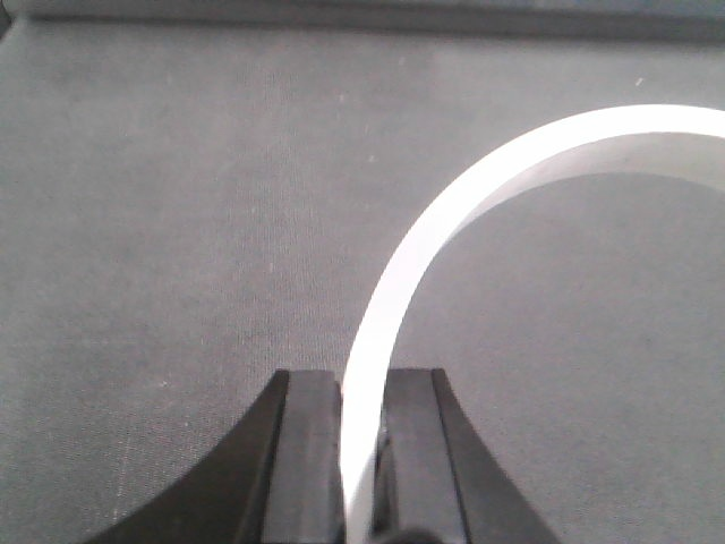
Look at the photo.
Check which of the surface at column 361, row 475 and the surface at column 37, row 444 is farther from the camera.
The surface at column 37, row 444.

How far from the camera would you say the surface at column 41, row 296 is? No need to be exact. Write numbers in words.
Forty-two centimetres.

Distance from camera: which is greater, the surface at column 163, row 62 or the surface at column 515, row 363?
The surface at column 163, row 62.

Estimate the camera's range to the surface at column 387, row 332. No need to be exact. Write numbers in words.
Eleven centimetres.

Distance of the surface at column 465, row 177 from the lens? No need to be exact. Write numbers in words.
Thirteen centimetres.

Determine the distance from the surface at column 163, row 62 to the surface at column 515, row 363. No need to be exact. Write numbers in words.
Fifty-three centimetres.

